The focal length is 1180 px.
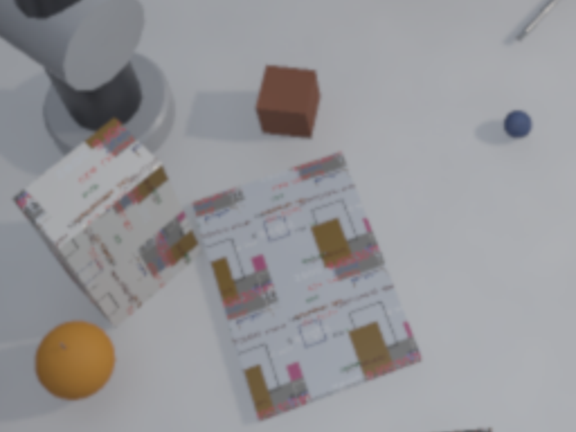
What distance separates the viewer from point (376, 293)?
1.021 metres

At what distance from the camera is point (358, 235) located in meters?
1.046

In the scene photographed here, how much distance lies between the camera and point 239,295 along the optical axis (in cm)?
103.6

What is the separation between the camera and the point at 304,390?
0.993m

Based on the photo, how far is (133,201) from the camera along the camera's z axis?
36.44 inches

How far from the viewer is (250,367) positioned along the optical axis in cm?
100.8
